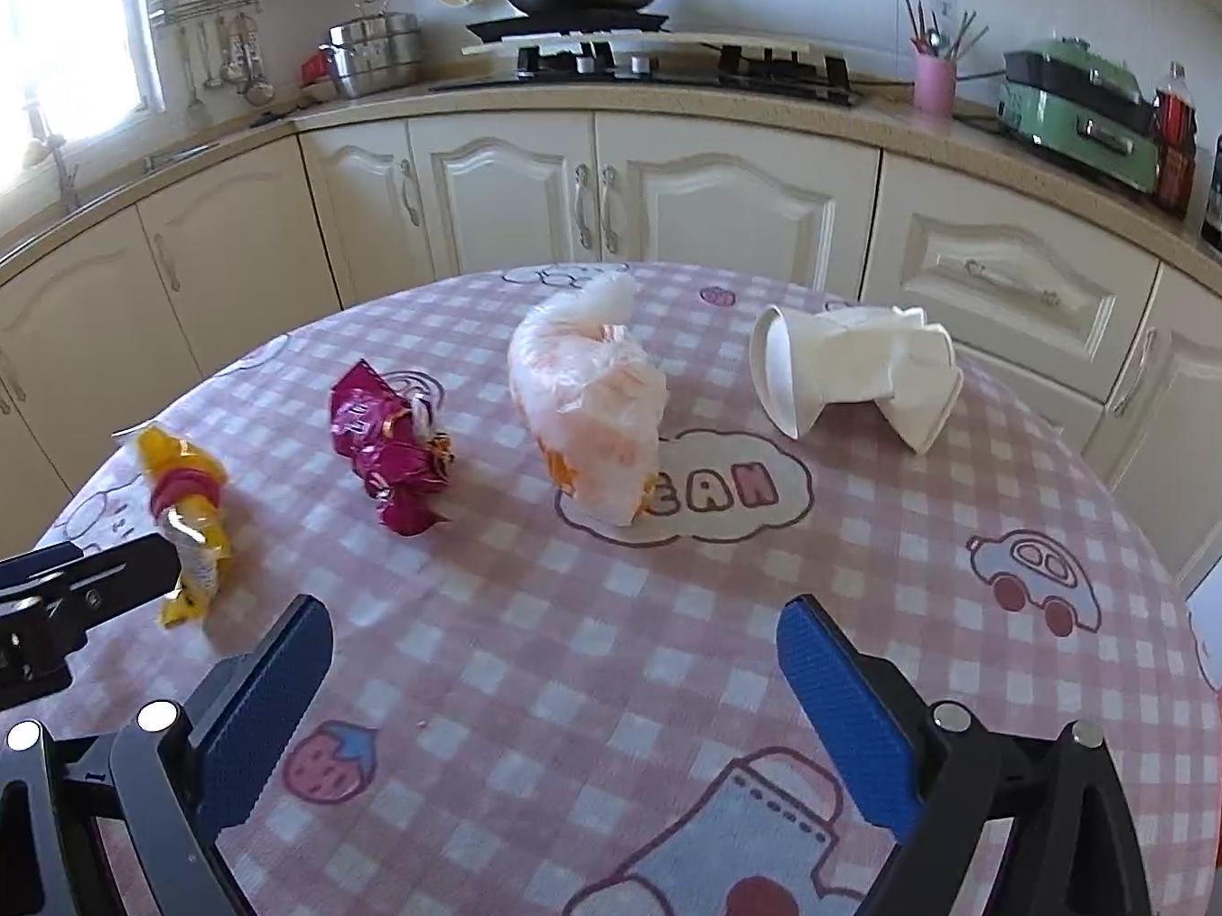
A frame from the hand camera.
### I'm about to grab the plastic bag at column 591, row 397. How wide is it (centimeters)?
4.7 cm

